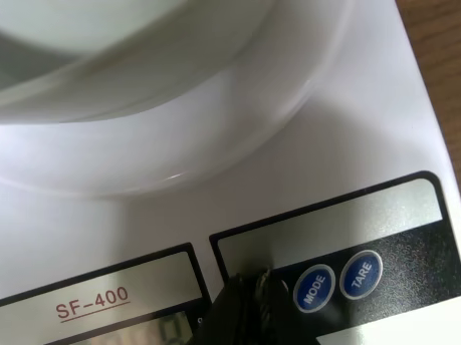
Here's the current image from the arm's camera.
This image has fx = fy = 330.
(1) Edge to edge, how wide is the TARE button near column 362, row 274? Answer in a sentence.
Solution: Measured across, the TARE button near column 362, row 274 comes to 0.6 in.
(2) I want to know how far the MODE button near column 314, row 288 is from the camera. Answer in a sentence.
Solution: The MODE button near column 314, row 288 appears at a camera distance of 3.8 in.
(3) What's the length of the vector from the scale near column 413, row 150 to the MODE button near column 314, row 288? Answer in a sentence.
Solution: distance from the scale near column 413, row 150 to the MODE button near column 314, row 288 is roughly 1.9 in
